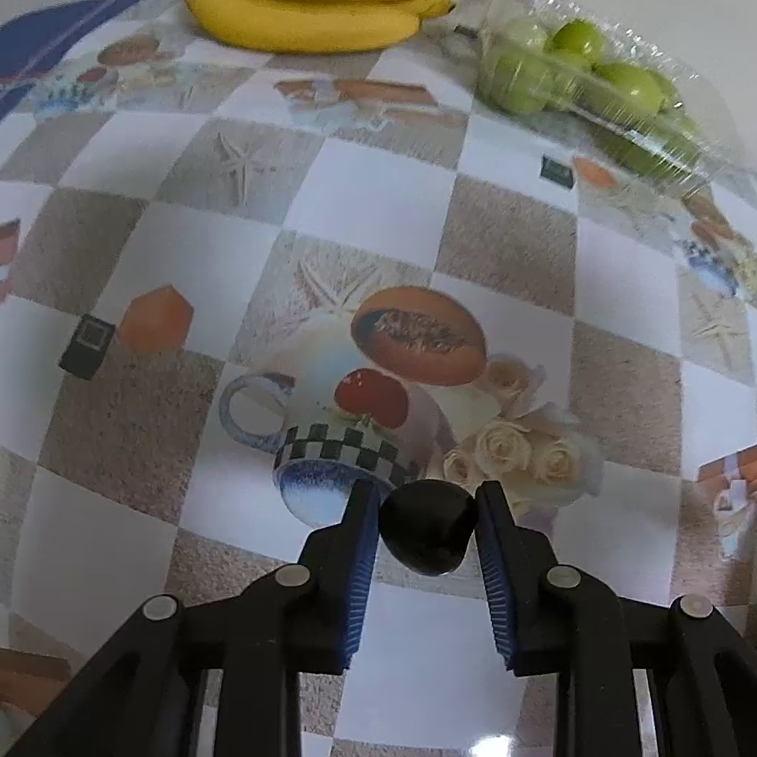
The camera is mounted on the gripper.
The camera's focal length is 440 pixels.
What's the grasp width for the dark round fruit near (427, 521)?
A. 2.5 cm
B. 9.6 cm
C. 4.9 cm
A. 2.5 cm

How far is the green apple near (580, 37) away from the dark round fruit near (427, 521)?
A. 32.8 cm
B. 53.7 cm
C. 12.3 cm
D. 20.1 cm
A. 32.8 cm

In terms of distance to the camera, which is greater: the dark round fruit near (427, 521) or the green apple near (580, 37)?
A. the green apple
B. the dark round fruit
A. the green apple

